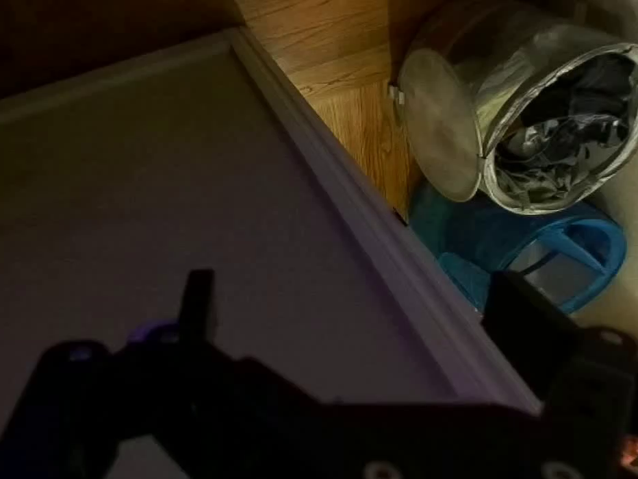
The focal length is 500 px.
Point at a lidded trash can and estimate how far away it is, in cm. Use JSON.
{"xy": [530, 61], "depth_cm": 118.5}
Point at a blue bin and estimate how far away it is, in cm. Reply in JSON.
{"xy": [474, 229], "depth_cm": 167.8}
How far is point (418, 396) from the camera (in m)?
0.453
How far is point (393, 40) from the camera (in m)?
1.520
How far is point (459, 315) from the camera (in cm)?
49.4
